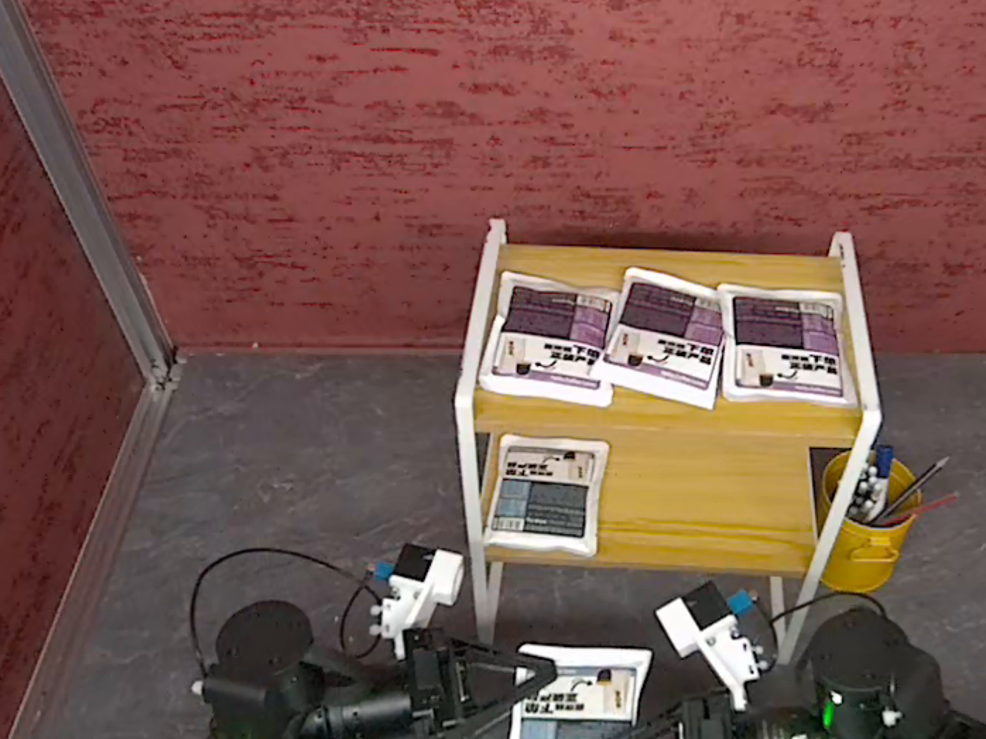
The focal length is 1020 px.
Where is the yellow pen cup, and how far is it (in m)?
(882, 495), 0.987 m
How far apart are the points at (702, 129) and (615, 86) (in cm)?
10.1
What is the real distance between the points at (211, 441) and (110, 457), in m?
0.135
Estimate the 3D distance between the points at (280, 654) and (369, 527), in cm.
46.0
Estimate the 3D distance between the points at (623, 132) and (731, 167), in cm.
12.0
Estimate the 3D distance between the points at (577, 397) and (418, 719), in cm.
25.0
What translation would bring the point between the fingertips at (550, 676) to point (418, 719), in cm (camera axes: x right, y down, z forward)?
-8.0, 1.2, -7.3
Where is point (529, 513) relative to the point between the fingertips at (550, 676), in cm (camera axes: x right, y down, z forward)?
-2.6, -10.6, 14.9
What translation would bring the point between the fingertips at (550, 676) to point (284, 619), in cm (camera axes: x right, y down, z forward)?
-16.1, -5.5, -9.0
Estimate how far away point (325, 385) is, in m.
1.209
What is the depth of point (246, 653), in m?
0.621
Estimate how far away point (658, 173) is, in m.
1.071
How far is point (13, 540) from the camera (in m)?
0.991
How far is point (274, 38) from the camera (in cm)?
95.6
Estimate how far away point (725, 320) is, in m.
0.777
